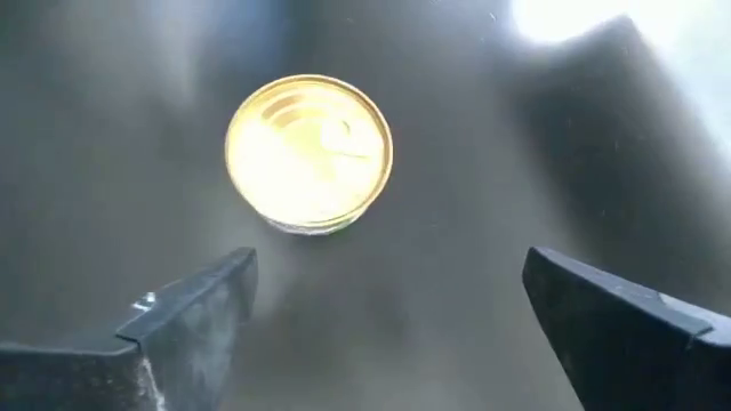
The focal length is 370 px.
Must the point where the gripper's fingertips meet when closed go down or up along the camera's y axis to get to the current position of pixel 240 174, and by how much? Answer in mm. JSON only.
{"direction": "up", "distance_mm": 34}

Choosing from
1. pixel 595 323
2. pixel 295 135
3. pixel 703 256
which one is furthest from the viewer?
pixel 703 256

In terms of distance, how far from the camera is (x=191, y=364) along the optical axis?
0.073 meters

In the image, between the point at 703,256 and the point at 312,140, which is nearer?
the point at 312,140

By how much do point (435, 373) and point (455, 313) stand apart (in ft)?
0.116

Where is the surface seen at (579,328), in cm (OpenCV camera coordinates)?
(4.9, 2.8, 8.4)

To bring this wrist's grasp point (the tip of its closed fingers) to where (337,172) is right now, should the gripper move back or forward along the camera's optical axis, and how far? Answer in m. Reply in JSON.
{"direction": "forward", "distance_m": 0.086}

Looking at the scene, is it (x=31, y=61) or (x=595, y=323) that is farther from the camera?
(x=31, y=61)

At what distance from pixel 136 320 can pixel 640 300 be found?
94mm

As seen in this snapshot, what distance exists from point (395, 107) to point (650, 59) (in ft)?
0.721

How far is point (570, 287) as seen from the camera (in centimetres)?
8.7

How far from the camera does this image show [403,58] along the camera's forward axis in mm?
261

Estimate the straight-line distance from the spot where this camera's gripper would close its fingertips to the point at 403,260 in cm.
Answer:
11.5

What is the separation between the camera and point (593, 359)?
0.080 metres

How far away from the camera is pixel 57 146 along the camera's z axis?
212 millimetres

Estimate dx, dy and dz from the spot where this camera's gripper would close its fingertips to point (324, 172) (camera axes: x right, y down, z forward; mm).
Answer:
(-31, -35, 85)

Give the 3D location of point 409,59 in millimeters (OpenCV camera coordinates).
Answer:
(32, -102, 262)

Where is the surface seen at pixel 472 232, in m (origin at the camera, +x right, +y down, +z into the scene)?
(0.068, 0.018, 0.233)

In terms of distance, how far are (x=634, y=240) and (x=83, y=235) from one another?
33.8 cm

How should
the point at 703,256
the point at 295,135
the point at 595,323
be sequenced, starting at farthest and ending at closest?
the point at 703,256
the point at 295,135
the point at 595,323

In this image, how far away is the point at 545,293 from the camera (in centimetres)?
9.7

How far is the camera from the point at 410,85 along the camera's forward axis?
0.256 meters

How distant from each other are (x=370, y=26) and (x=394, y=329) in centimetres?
20.5

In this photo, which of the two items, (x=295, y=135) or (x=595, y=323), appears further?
(x=295, y=135)

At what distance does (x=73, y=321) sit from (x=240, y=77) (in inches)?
6.54

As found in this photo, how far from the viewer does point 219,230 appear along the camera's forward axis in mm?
212

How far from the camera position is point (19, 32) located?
0.228m
